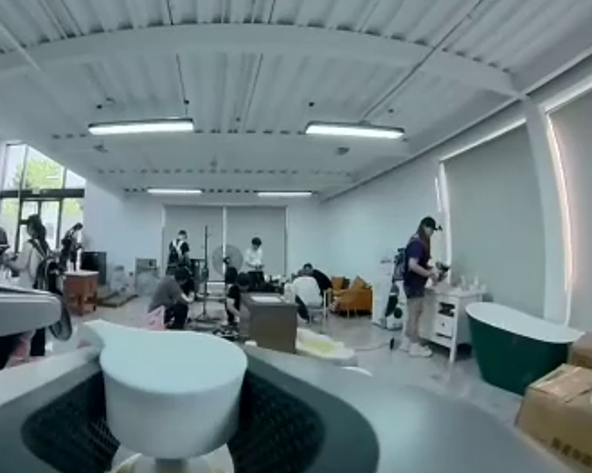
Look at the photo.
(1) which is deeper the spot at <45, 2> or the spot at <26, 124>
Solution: spot at <26, 124>
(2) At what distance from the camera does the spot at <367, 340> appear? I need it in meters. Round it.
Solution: 4.1
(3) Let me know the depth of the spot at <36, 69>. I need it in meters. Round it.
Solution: 1.2
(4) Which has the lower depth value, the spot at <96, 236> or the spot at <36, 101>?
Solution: spot at <36, 101>
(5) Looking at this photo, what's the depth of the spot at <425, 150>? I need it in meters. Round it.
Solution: 4.3
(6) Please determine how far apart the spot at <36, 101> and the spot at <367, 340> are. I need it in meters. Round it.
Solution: 5.4
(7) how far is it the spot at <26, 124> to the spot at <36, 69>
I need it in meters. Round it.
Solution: 1.5
